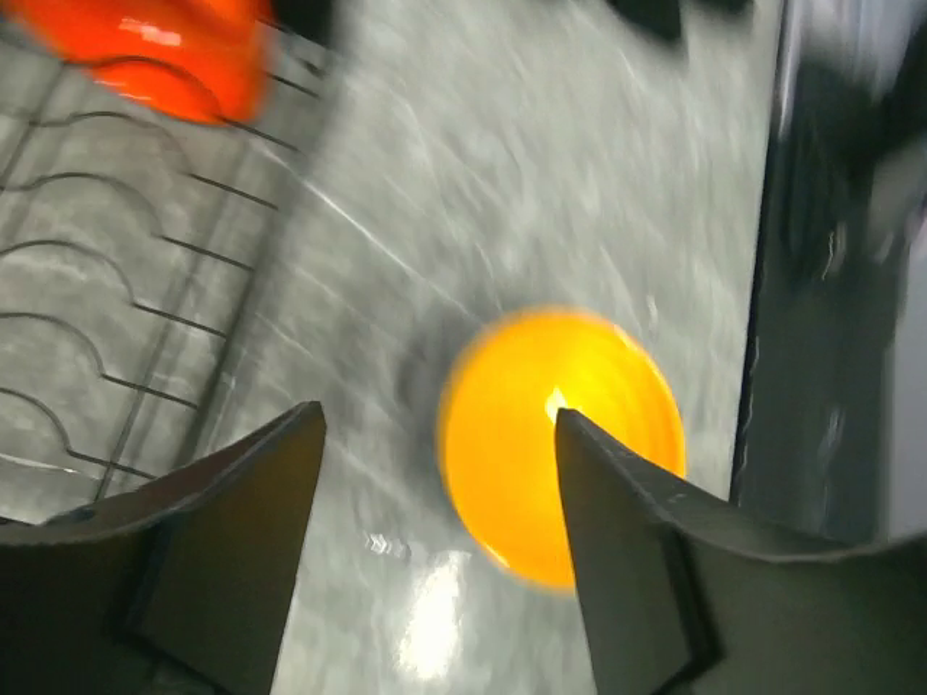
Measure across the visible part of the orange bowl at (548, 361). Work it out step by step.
True span ≈ 12.3 cm
Edge pixels: (463, 525), (638, 347)
Apparent span = sqrt((638 - 463)^2 + (525 - 347)^2) = 250 px
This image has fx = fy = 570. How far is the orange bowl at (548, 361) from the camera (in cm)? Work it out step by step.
Distance from the camera = focal length * true span / apparent span = 570 * 12.3 / 250 = 28.0 cm
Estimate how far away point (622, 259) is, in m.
0.37
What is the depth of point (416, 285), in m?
0.33
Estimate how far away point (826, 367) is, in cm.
39.3
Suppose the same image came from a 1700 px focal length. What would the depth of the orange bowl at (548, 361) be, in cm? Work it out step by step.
Distance from the camera = focal length * true span / apparent span = 1700 * 12.3 / 250 = 83.6 cm
